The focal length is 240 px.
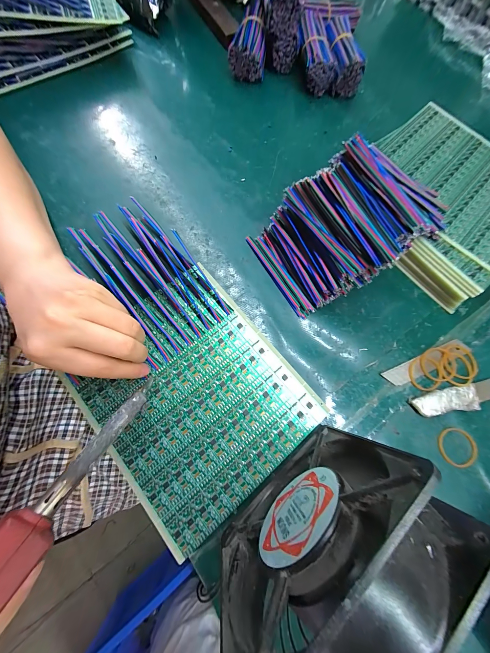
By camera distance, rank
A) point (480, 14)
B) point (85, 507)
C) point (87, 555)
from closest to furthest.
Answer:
1. point (85, 507)
2. point (480, 14)
3. point (87, 555)

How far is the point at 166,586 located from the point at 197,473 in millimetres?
635

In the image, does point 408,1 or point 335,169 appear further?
point 408,1

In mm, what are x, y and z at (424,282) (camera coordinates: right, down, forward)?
(193, -48, 256)

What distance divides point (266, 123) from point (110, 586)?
125.0 cm

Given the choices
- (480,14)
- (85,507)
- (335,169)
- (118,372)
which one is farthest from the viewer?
(480,14)

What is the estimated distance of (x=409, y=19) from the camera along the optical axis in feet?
1.436

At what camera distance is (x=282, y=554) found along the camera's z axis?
0.122 m

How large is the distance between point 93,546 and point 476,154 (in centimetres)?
127.7

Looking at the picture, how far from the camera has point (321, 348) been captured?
0.767 ft

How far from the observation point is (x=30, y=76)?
30.5 cm

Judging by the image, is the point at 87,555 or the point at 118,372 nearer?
the point at 118,372

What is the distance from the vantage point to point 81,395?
0.684 feet

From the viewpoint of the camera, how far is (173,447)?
20.1 cm

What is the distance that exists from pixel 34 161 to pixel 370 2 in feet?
3.202

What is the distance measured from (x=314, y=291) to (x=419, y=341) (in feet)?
0.395

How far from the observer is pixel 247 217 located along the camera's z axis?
0.275 meters

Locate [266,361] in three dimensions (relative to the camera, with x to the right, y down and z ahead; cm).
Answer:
(2.0, 3.3, 22.7)

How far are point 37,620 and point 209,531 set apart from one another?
3.506 ft

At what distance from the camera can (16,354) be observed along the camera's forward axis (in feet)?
0.811

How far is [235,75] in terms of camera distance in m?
0.334

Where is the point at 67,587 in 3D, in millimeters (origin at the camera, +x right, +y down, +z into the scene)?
(-549, 807, 736)
